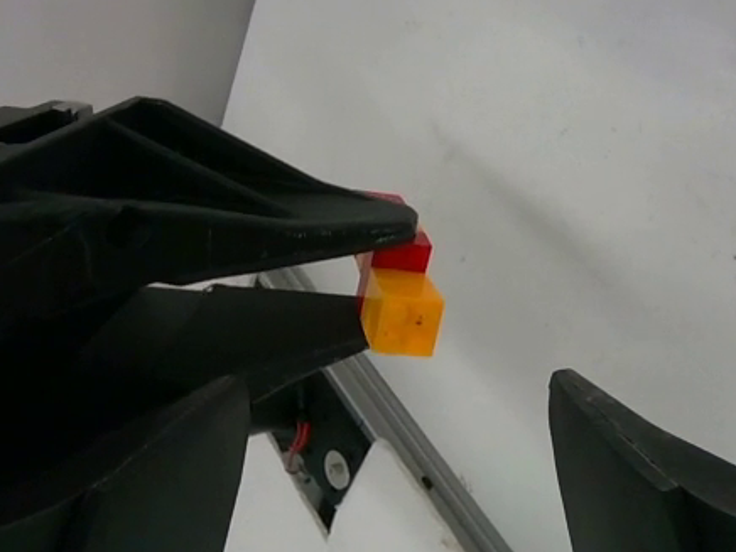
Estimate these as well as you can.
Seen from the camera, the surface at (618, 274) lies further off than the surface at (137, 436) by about 21 cm.
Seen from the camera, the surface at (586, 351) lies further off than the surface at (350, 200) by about 16 cm.
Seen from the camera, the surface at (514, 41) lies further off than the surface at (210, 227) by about 22 cm.
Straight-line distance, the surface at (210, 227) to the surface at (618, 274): 24 cm.
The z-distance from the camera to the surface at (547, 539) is 36 cm.
